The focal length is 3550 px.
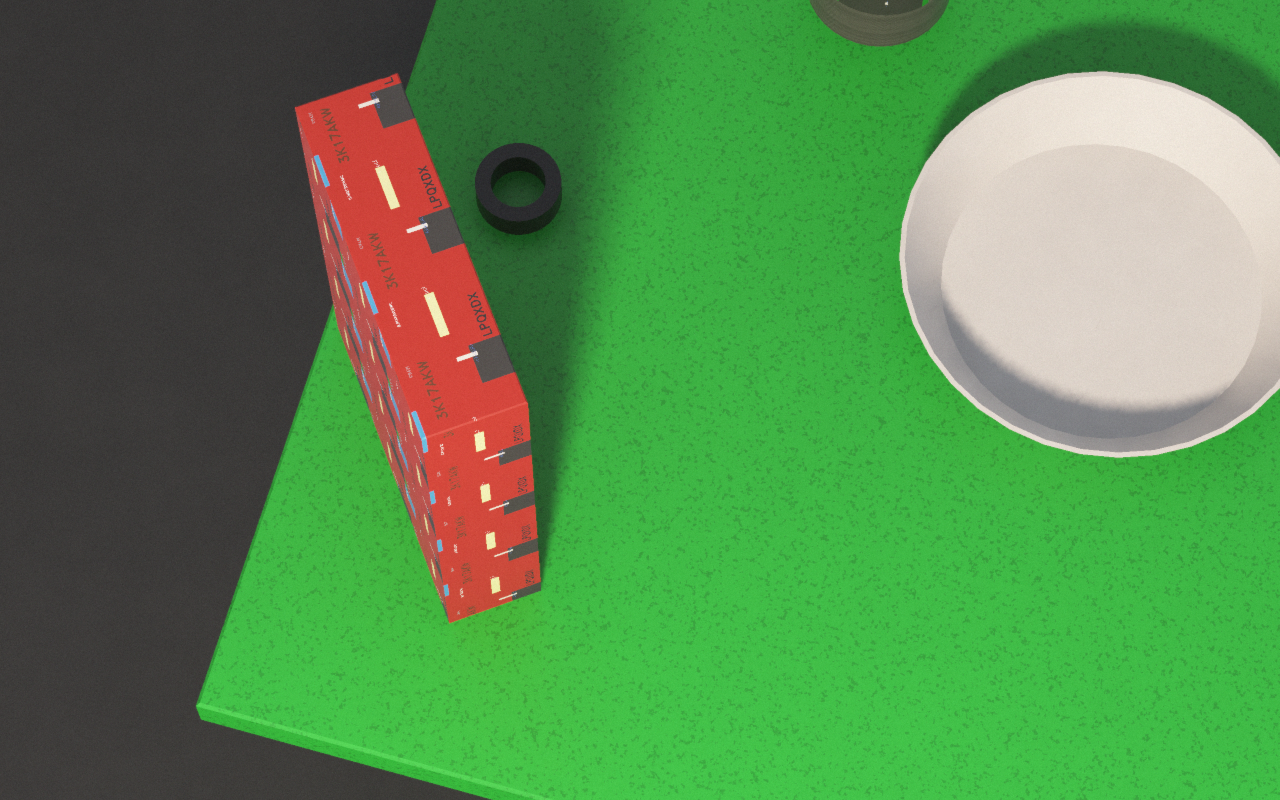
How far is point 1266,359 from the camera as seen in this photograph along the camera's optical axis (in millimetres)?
2021

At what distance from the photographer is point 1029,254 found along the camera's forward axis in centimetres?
206.4

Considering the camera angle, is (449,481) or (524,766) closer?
(449,481)

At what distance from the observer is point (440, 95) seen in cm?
210.5

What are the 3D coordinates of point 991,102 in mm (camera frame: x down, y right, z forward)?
(-172, 203, 2055)

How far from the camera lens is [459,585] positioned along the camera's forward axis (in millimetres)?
1931

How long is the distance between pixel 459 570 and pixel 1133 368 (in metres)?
0.42

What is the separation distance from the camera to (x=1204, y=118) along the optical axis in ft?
6.76

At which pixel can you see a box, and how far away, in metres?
[424,346], 1.735 metres

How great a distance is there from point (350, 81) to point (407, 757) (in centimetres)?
123.5

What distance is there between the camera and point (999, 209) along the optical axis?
207.5 cm

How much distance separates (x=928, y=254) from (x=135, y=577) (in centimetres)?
107.5

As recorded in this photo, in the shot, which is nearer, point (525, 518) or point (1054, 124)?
point (525, 518)

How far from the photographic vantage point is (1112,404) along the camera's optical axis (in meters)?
2.03

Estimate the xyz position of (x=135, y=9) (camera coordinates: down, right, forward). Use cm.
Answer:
(-34.3, -44.3, 311.5)

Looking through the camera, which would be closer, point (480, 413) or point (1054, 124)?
point (480, 413)

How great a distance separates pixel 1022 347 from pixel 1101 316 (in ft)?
0.17

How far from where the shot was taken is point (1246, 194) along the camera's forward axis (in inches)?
81.23
